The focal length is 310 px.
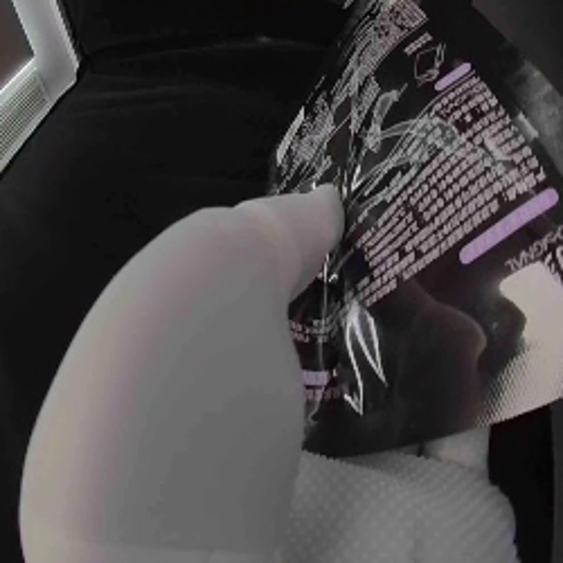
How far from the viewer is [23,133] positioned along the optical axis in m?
0.959

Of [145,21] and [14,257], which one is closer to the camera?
[14,257]

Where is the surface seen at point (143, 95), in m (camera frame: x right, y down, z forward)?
(-0.519, -0.572, 1.005)

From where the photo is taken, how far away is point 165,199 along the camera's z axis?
76.9 centimetres

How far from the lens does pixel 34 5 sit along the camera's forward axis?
803mm

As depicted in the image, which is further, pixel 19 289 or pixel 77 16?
pixel 77 16

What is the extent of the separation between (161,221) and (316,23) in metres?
0.810

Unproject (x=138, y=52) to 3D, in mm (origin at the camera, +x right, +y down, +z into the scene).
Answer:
(-611, -807, 1100)

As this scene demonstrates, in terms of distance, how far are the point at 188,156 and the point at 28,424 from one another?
71.3 cm

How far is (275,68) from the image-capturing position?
99.5 cm

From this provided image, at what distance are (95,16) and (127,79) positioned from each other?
305mm

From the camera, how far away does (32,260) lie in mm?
708

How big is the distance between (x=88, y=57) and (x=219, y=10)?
2.285 feet

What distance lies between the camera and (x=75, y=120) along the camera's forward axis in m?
0.989

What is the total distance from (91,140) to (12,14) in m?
0.622

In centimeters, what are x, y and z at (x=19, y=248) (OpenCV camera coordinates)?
(-81.4, -7.8, 73.0)

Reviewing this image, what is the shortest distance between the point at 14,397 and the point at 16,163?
2.797 feet

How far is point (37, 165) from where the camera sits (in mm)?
894

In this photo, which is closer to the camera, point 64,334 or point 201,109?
point 64,334

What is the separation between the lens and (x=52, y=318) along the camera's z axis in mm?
629

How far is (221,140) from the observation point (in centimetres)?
85.4
